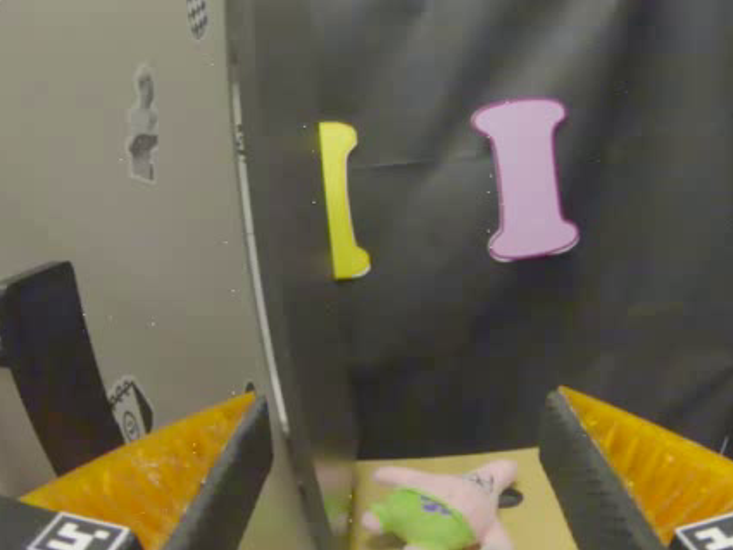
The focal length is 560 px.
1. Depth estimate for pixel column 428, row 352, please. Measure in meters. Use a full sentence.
From where the picture was taken, pixel column 428, row 352 is about 1.066 meters away.
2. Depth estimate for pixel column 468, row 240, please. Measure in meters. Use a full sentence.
From where the picture was taken, pixel column 468, row 240 is about 0.998 meters away.
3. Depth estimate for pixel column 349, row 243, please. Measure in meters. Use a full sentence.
From where the picture was taken, pixel column 349, row 243 is about 1.032 meters away.
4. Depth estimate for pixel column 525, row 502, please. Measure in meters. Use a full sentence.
From where the picture was taken, pixel column 525, row 502 is about 0.750 meters away.
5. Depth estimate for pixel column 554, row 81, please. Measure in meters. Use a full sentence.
From where the picture was taken, pixel column 554, row 81 is about 0.886 meters away.
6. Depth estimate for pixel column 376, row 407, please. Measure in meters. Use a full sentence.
From where the picture was taken, pixel column 376, row 407 is about 1.116 meters away.
